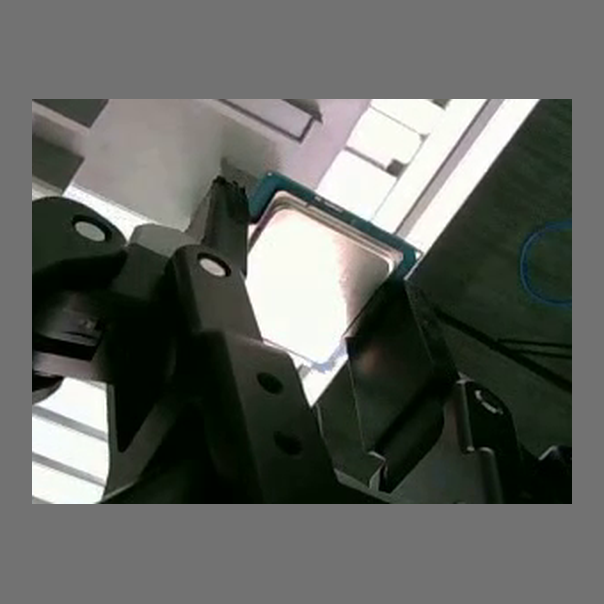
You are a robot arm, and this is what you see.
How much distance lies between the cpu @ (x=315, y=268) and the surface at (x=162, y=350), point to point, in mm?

52 millimetres

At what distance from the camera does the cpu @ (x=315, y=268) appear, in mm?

150 millimetres

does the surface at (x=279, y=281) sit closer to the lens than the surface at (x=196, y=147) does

yes

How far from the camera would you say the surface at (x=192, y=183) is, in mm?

348 millimetres

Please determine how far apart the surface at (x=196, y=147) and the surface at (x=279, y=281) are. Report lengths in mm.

206 millimetres

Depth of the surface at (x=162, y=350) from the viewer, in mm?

107 millimetres

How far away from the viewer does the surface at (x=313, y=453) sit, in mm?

82 millimetres

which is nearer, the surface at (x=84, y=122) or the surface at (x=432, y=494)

the surface at (x=432, y=494)

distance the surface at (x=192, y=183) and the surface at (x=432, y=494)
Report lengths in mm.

266 millimetres

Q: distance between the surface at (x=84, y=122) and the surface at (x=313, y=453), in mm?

251 millimetres

